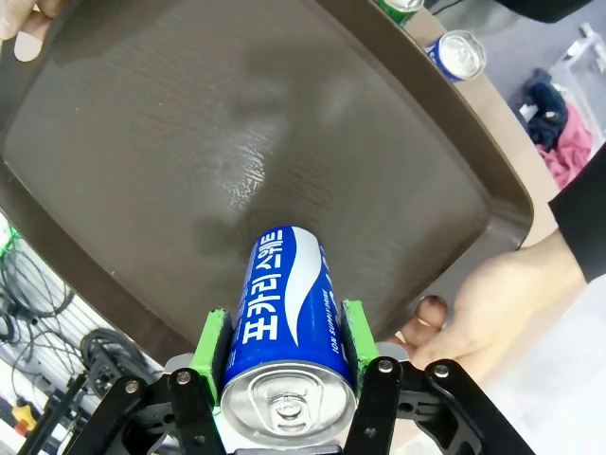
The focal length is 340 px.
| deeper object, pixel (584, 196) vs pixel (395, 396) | Pixel (584, 196). |
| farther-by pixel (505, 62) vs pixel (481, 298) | 35.5 inches. |
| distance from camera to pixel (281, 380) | 4.3 inches. |
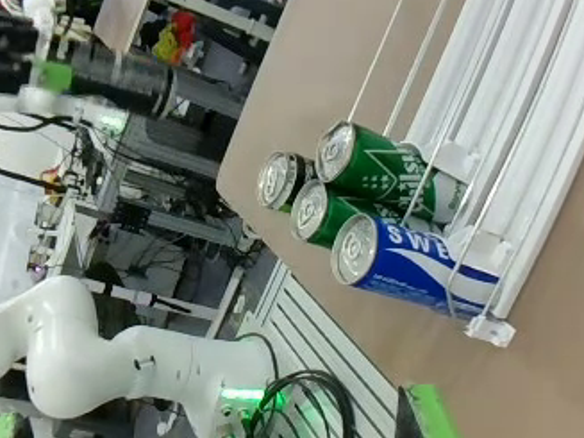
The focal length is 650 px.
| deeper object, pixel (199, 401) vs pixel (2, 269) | Pixel (2, 269). |
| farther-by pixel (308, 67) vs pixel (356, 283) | 18.8 inches. |
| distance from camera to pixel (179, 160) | 109.8 inches. |
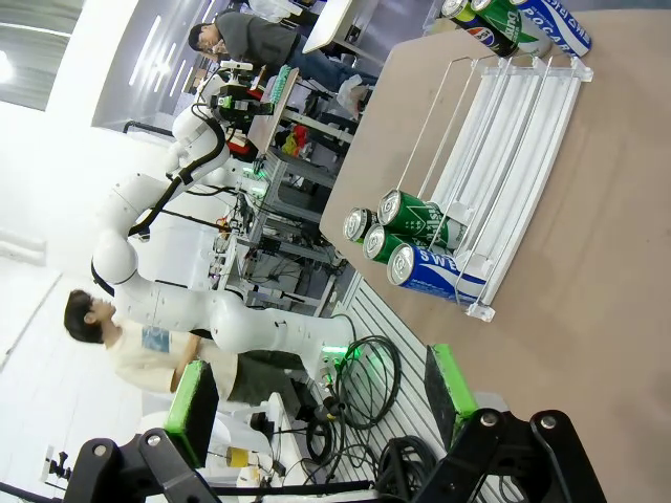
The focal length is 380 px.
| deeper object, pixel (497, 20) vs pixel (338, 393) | Pixel (338, 393). |
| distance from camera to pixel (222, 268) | 105.9 inches. |
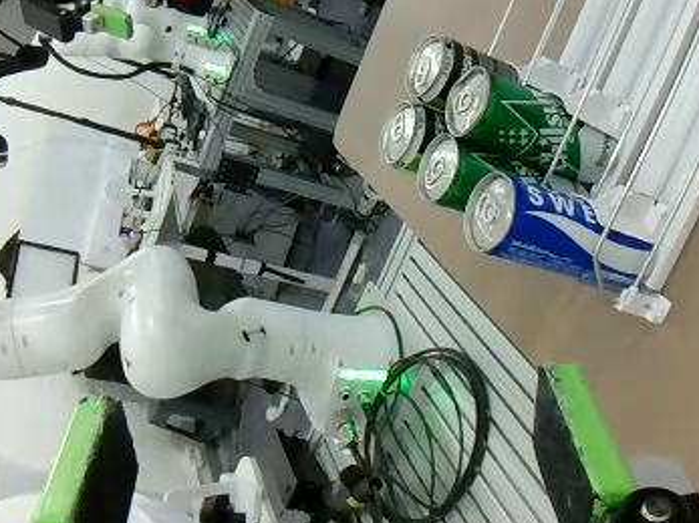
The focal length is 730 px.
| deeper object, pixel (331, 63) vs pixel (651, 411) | Pixel (331, 63). |
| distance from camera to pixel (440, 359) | 37.3 inches. |
